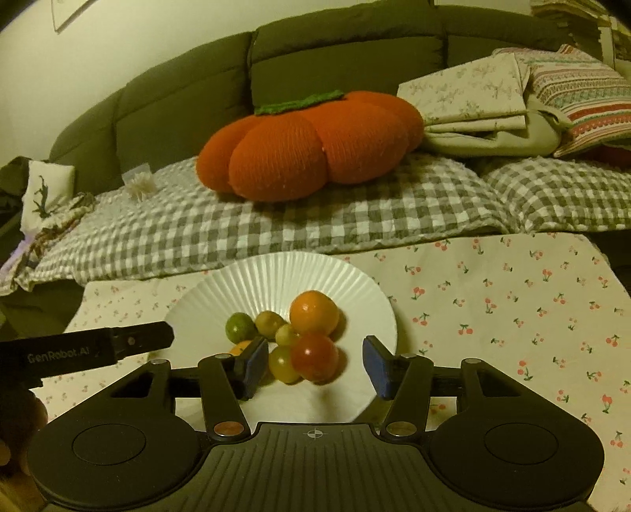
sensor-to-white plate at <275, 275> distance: 0.300 m
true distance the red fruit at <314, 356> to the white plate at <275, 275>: 0.122 m
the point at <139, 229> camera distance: 0.421 m
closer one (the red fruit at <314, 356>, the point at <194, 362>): the red fruit at <314, 356>
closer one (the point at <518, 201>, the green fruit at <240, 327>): the green fruit at <240, 327>
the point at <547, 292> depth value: 0.232 m
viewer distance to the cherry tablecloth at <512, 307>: 0.236 m
